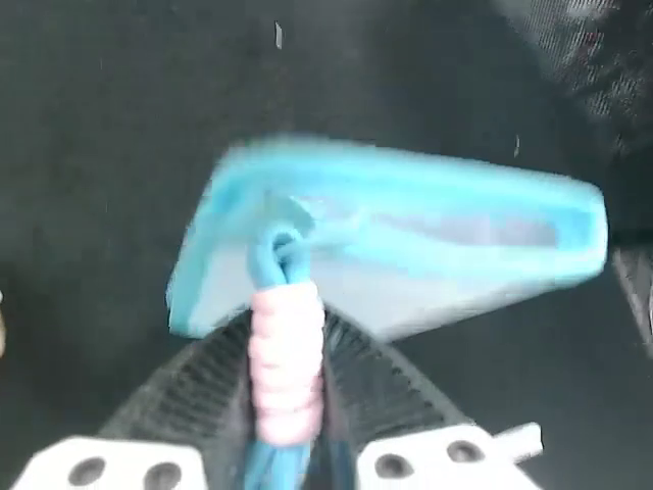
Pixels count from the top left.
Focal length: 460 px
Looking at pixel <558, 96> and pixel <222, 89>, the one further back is pixel <558, 96>.
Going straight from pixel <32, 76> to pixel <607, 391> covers 51.9 centimeters.
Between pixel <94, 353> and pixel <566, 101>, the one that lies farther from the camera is pixel <566, 101>.
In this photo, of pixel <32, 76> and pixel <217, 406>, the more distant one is pixel <32, 76>.
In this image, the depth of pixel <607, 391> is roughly 41.4 centimeters.
